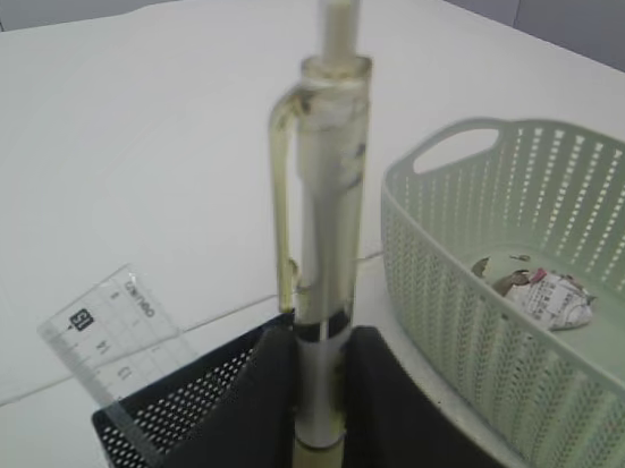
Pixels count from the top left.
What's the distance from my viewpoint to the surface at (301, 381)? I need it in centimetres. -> around 10.9 centimetres
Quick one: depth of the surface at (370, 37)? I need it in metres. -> around 0.697 metres
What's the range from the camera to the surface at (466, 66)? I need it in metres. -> around 0.632 metres
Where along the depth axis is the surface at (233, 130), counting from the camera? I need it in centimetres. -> around 50.6 centimetres
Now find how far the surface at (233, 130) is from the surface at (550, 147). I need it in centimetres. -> around 27.5 centimetres
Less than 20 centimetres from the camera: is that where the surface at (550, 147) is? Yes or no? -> no
